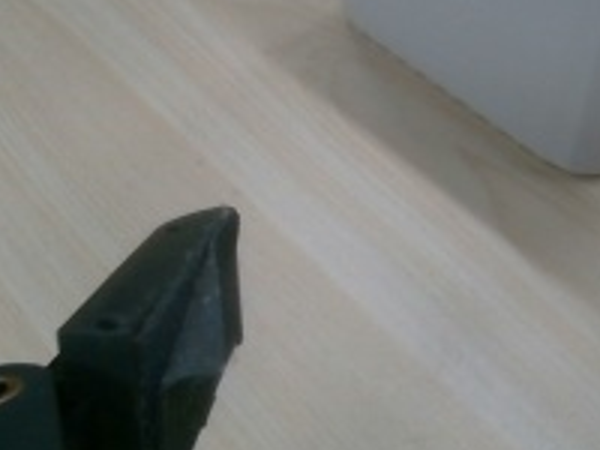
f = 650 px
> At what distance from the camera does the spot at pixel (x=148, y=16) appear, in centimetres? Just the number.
30.1
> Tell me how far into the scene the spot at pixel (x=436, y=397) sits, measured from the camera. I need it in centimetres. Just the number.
19.2
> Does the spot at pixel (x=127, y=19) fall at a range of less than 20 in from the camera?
Yes
